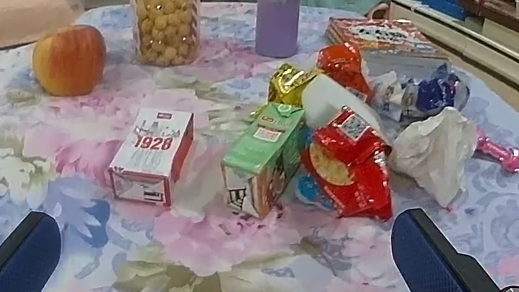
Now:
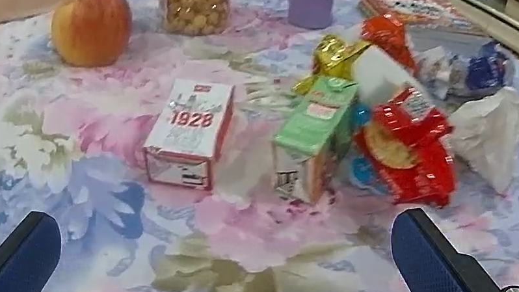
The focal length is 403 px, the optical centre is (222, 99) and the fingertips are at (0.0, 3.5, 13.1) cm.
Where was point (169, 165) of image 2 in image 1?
[131, 184]
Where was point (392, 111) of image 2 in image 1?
[330, 133]
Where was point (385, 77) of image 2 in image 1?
[329, 102]
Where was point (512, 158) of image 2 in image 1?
[456, 173]
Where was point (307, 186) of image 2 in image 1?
[254, 202]
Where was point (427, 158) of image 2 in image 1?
[363, 175]
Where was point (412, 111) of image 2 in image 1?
[349, 132]
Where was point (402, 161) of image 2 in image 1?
[344, 178]
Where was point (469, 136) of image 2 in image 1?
[413, 154]
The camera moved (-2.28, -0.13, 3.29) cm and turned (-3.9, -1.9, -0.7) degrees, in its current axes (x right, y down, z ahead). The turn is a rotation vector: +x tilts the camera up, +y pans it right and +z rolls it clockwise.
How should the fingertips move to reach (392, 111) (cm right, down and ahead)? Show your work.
Match in image 1: (330, 133)
Lens distortion: too large to triangulate
Depth by eye ≈ 23.4 cm
Right of the camera ≈ 10.5 cm
Down from the camera ≈ 0.8 cm
From the fingertips = (right, down, depth) - fingertips = (10.5, 0.8, 23.4) - (0.0, 3.5, 13.1) = (10.5, -2.7, 10.3) cm
Would the fingertips close on that exact spot? no
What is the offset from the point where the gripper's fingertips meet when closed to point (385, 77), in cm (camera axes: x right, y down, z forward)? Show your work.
Match in image 1: (329, 102)
Lens distortion: too large to triangulate
Depth by eye ≈ 27.4 cm
Right of the camera ≈ 11.8 cm
Down from the camera ≈ -1.6 cm
From the fingertips = (right, down, depth) - fingertips = (11.8, -1.6, 27.4) - (0.0, 3.5, 13.1) = (11.8, -5.1, 14.3) cm
Would the fingertips close on that exact spot? no
